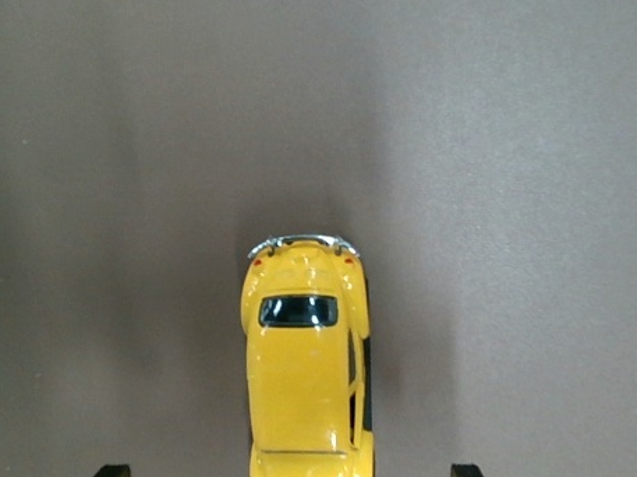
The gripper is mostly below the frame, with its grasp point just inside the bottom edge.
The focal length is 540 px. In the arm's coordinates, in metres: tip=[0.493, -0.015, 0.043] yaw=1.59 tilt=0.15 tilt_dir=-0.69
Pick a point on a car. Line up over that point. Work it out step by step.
Car: at (304, 292)
Where the gripper would land: (300, 445)
Offset right in the picture ≈ 0.001 m
Offset up in the picture ≈ 0.051 m
Picture right, in the arm's axes = (cos(yaw), sin(yaw)) = (cos(1.59), sin(1.59)) = (-0.019, 1.000)
Picture up, in the arm's axes = (-sin(yaw), cos(yaw)) = (-1.000, -0.019)
Move = offset right × picture right + offset up × picture up = 0.001 × (-0.019, 1.000) + 0.051 × (-1.000, -0.019) = (-0.051, 0.000) m
Target = tip + move = (0.493, -0.015) + (-0.051, 0.000) = (0.442, -0.015) m
Length of the move = √((-0.051)² + 0.000²) = 0.051 m
Already lined up (within 0.02 m)? 0.051 ≥ 0.02, so no
